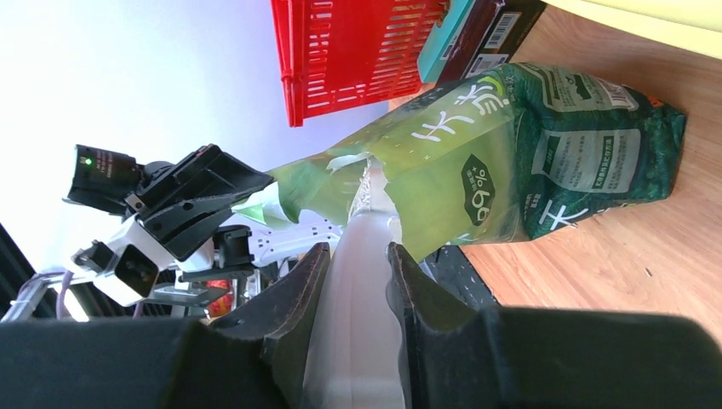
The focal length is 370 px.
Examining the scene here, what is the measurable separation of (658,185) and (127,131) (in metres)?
0.932

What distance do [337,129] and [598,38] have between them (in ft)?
2.254

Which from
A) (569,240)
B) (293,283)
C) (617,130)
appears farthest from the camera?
(569,240)

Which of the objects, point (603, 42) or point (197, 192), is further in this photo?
point (197, 192)

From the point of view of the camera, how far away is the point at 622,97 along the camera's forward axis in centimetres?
25.3

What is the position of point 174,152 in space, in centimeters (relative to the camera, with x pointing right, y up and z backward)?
(-43.5, 11.8, -86.8)

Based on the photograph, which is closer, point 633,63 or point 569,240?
point 633,63

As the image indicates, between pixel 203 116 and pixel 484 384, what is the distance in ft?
2.974

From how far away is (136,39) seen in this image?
72.5 cm

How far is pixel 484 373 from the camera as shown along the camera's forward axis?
1.48 inches

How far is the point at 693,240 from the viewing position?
24.8cm

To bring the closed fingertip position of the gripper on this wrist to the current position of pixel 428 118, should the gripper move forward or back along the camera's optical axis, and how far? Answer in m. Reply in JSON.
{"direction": "forward", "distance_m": 0.074}

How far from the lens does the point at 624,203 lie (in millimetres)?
267

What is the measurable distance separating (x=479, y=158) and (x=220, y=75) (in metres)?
0.739

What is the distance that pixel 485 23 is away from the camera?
1.197 ft

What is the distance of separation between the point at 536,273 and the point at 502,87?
0.266 m

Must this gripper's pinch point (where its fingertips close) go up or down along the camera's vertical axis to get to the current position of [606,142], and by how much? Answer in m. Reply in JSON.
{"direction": "up", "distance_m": 0.058}

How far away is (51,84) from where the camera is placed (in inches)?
28.83

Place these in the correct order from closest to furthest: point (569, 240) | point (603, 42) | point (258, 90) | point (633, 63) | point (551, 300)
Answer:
point (633, 63) → point (603, 42) → point (569, 240) → point (551, 300) → point (258, 90)

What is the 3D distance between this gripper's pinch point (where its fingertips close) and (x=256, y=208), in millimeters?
171

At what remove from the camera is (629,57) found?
10.79 inches

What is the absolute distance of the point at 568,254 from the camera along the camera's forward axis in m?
0.364

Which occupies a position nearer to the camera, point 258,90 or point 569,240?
point 569,240

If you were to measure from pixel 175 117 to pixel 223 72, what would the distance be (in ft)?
0.497

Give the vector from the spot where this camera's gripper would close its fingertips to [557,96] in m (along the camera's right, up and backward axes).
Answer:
(0.136, 0.087, -0.087)

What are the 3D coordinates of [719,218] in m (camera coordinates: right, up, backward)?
(0.232, -0.010, -0.232)

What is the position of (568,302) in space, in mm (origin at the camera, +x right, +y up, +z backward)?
(217, -102, -373)
